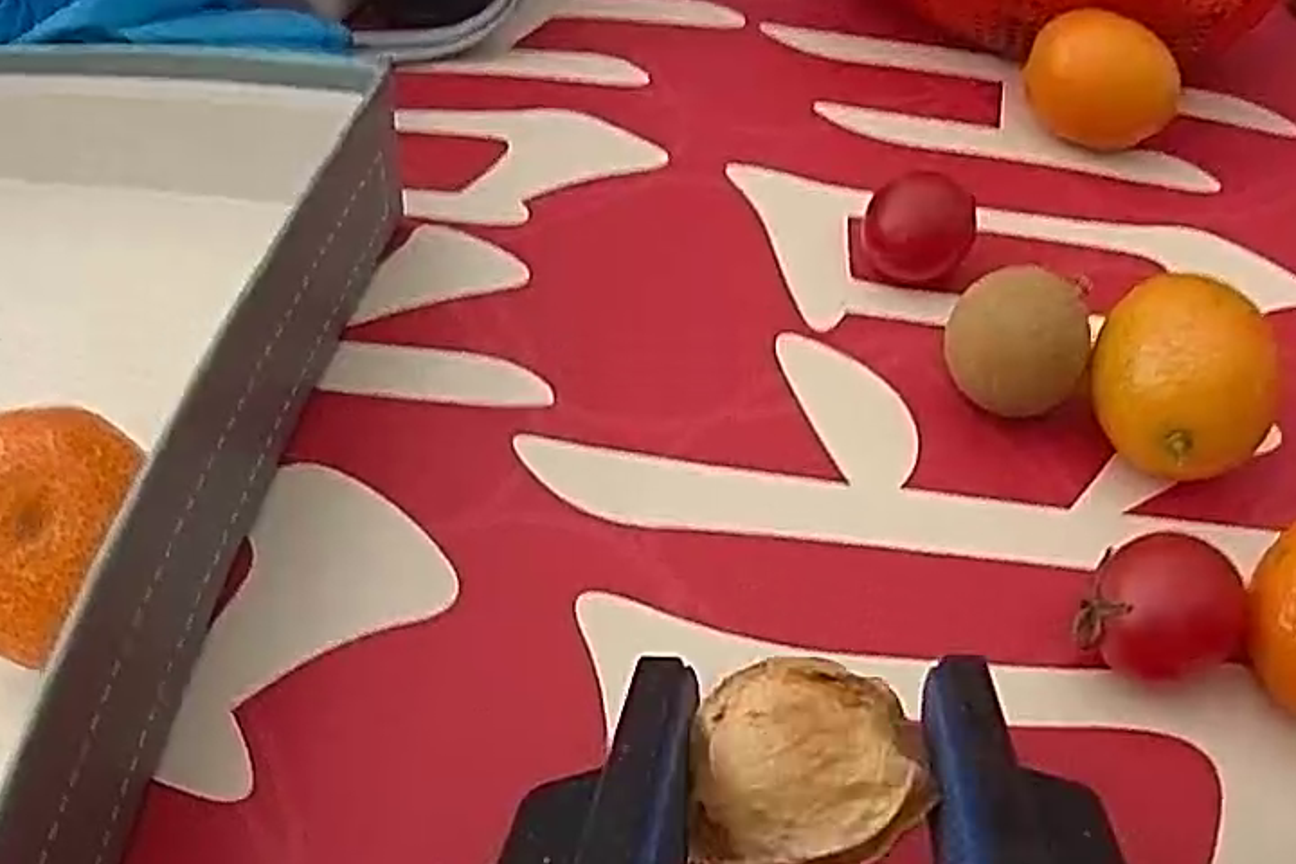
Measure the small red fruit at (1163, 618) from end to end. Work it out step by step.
Actual size ≈ 2.2 cm
Endpoints: (1138, 679), (1198, 538)
Size in the image = √((1198 - 1138)² + (679 - 538)²) = 153 px
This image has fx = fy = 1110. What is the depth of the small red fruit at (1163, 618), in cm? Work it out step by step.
Distance from the camera = focal length × actual size / size in the image = 1110 × 2.2 / 153 = 16.0 cm
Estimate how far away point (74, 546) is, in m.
0.12
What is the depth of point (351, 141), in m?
0.17
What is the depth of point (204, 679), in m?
0.14
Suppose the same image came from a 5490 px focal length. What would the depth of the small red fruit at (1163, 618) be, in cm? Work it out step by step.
Distance from the camera = focal length × actual size / size in the image = 5490 × 2.2 / 153 = 78.9 cm
